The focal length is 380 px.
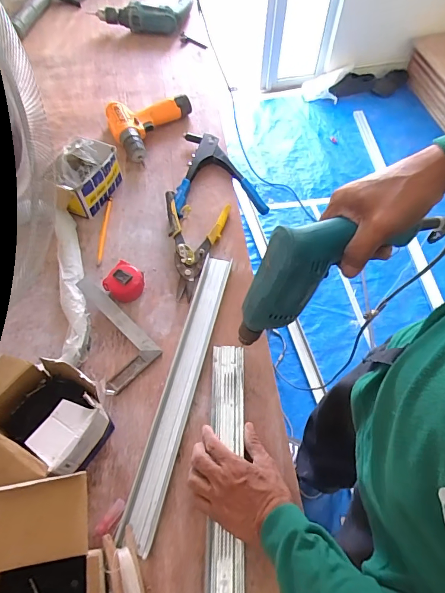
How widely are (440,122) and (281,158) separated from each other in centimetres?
84.2

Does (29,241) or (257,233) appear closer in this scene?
(29,241)

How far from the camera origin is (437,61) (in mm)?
1909

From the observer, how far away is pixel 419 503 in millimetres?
281

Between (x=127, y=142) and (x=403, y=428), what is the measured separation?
77.9cm

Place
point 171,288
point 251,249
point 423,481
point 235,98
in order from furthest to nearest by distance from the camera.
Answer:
point 235,98, point 251,249, point 171,288, point 423,481

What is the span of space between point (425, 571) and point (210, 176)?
747 mm

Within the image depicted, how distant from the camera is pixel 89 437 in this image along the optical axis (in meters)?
0.498

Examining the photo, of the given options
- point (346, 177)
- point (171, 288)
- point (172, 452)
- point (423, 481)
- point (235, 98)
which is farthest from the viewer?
point (235, 98)

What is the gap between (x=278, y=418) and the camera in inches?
23.43

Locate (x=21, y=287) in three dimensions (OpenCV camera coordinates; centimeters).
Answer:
(-36.7, -1.7, 69.7)

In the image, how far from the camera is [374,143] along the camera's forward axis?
192.8 cm

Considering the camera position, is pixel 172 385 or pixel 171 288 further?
pixel 171 288

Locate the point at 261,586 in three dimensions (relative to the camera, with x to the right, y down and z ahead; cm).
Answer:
(5.0, 37.2, 48.8)

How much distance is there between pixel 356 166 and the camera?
186.3 centimetres

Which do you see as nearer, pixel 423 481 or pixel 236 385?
pixel 423 481

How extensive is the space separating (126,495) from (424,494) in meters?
0.406

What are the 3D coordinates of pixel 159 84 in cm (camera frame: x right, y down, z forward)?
(-16.8, -56.3, 101.1)

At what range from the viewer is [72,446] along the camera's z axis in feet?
1.580

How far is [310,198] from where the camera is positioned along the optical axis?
5.712ft

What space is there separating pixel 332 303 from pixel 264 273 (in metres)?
1.091

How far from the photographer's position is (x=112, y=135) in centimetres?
88.7

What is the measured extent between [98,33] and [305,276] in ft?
3.665
